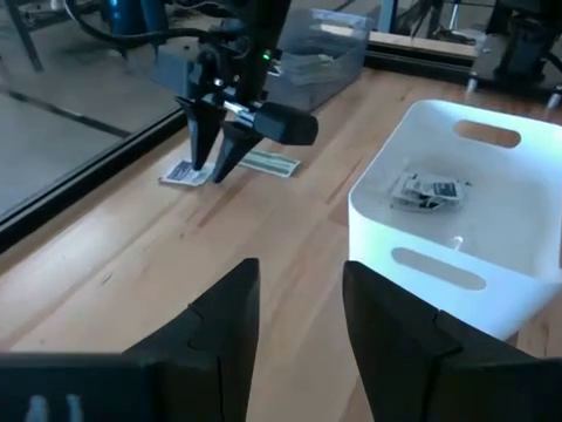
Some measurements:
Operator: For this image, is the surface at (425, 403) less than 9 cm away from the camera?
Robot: yes
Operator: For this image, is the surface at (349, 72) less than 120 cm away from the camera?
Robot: yes
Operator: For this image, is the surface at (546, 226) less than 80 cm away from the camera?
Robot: yes
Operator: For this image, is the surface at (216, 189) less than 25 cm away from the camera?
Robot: no
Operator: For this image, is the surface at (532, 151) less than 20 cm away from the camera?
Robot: no
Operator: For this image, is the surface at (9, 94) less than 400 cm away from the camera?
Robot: yes
